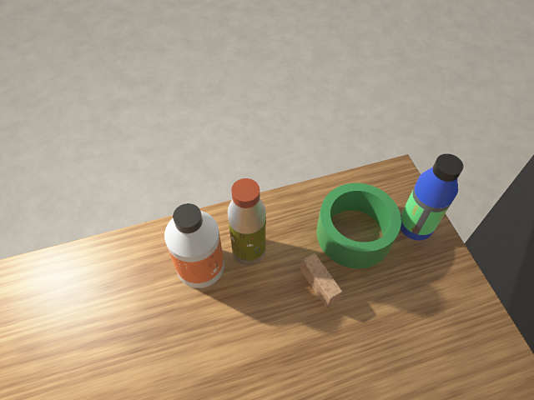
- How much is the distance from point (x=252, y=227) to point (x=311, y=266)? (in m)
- 0.096 m
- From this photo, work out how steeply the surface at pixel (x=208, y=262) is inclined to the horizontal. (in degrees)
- 90°
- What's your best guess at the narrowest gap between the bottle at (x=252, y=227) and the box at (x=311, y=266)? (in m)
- 0.050 m
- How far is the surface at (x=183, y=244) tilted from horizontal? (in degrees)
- 55°
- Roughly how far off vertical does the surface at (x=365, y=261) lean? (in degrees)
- 0°
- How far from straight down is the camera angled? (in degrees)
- 34°
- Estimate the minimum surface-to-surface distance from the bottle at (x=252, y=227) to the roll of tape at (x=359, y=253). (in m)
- 0.071 m
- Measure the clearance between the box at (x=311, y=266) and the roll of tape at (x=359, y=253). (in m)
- 0.022 m
